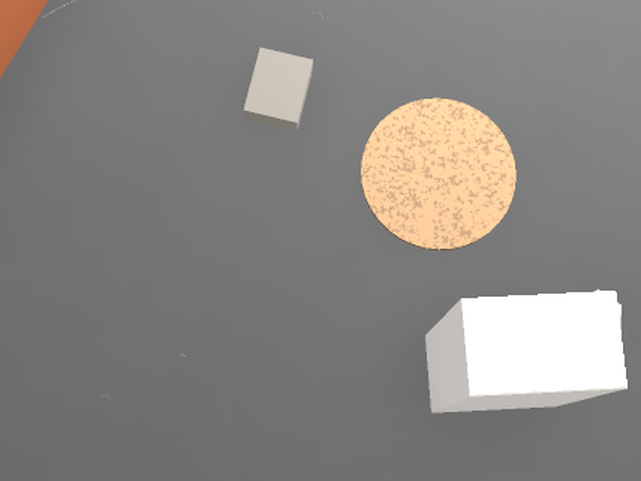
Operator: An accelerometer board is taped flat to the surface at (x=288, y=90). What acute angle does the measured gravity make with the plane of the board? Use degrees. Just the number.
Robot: 90
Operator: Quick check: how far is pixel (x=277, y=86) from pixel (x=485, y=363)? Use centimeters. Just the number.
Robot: 23.6
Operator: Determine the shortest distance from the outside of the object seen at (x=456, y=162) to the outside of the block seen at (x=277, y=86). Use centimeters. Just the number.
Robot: 4.1
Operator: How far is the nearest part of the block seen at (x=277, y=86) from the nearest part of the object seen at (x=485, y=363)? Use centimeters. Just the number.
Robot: 13.9
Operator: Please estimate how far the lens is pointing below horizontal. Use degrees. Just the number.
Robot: 80
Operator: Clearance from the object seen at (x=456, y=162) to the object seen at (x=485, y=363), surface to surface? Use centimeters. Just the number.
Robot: 4.8
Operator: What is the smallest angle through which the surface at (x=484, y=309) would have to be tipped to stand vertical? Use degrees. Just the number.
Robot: 90
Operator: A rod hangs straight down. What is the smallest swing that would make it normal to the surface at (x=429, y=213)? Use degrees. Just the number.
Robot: 0
